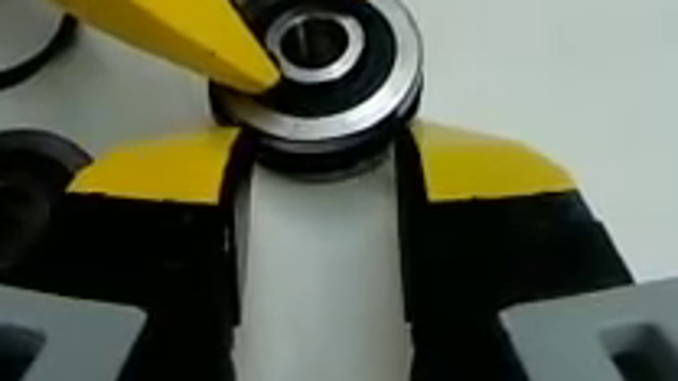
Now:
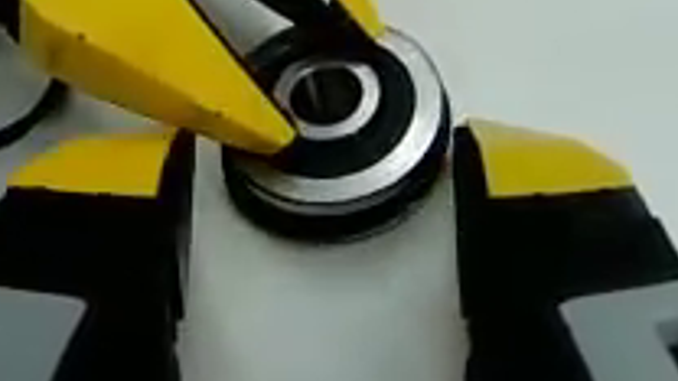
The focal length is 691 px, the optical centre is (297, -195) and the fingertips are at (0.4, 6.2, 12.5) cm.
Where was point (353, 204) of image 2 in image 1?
[328, 144]
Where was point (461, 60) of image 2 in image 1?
[434, 37]
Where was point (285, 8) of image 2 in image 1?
out of view
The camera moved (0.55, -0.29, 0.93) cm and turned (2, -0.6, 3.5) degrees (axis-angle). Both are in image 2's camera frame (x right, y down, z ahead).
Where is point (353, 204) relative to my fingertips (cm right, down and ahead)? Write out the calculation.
In image 1: (328, 144)
Lens distortion: too large to triangulate
Estimated depth ≈ 10.3 cm
Right of the camera ≈ 0.9 cm
Down from the camera ≈ 6.8 cm
Offset = (right, down, depth) − fingertips = (0.9, 6.8, 10.3) − (0.4, 6.2, 12.5) = (0.5, 0.6, -2.2) cm
Is that point where the fingertips would close? yes
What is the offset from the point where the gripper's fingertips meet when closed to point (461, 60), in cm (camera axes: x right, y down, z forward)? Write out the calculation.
In image 1: (434, 37)
Lens distortion: too large to triangulate
Estimated depth ≈ 14.1 cm
Right of the camera ≈ 3.6 cm
Down from the camera ≈ 5.6 cm
Offset = (right, down, depth) − fingertips = (3.6, 5.6, 14.1) − (0.4, 6.2, 12.5) = (3.2, -0.6, 1.6) cm
Is that point where the fingertips would close? no
